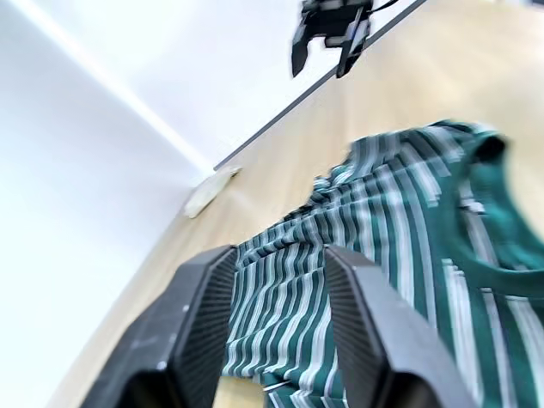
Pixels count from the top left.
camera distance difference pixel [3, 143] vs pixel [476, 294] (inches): 19.3
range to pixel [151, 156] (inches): 37.7
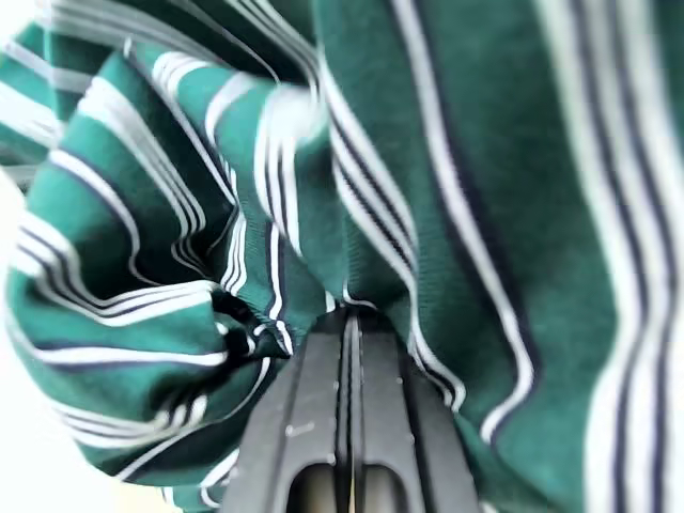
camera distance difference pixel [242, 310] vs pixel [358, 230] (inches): 1.2
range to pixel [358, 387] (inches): 2.6
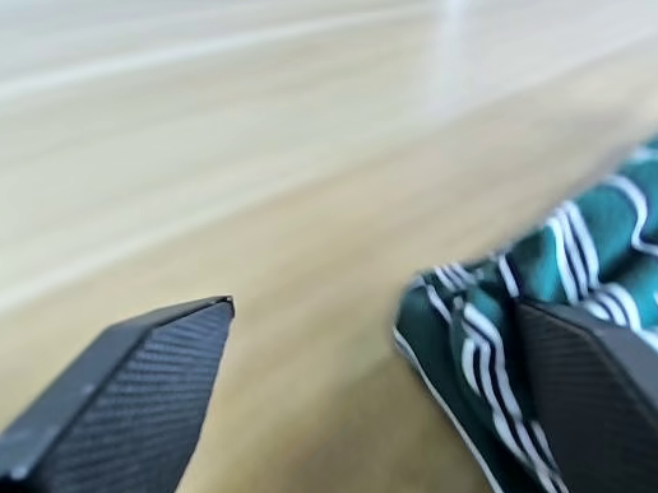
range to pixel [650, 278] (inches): 3.6
